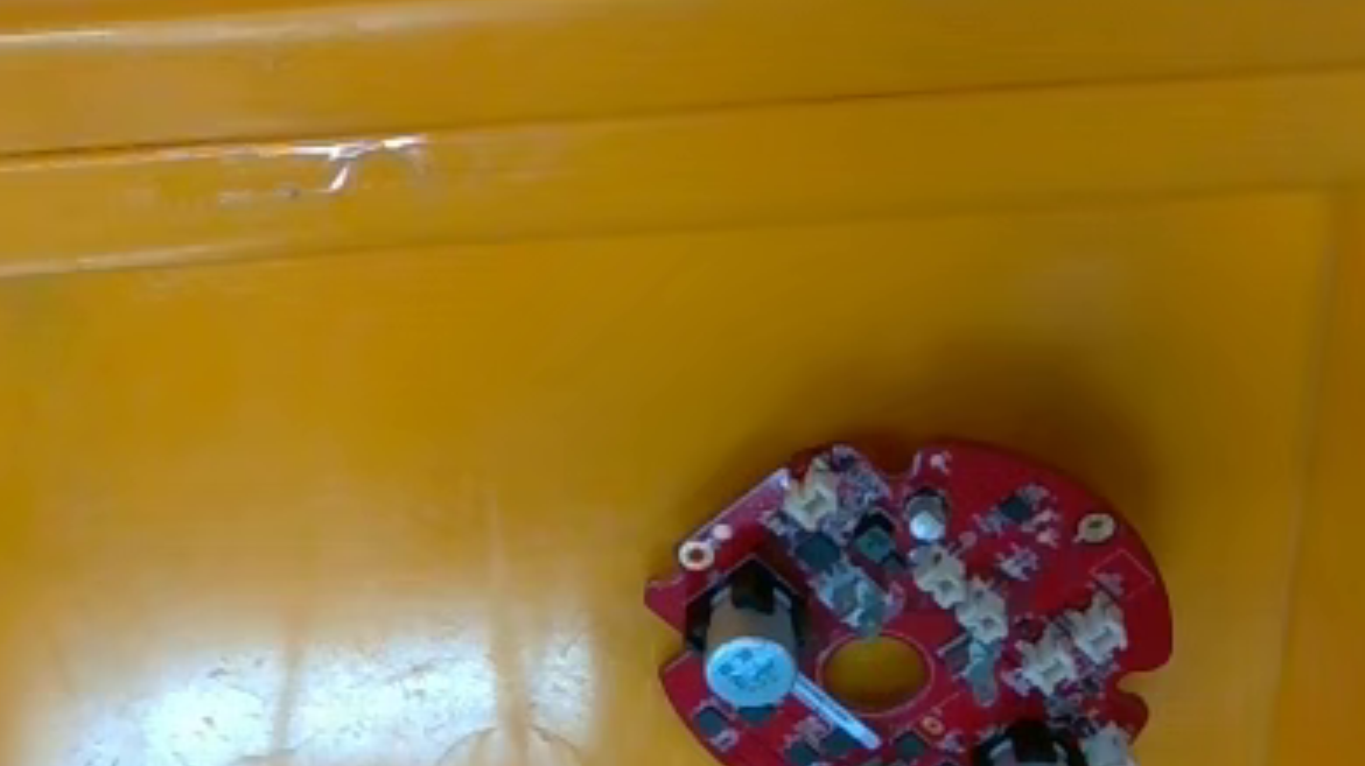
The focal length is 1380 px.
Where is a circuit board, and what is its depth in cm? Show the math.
Location: (995, 589)
Edges: (667, 685), (1158, 572)
Size in the image = sqrt((1158 - 667)^2 + (685 - 572)^2) = 504 px
Real size ≈ 9.1 cm
Depth = focal length * real size / size in the image = 1380 * 9.1 / 504 = 24.9 cm
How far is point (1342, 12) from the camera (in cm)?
15.6
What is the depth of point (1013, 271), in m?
0.234
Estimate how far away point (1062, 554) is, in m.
0.238
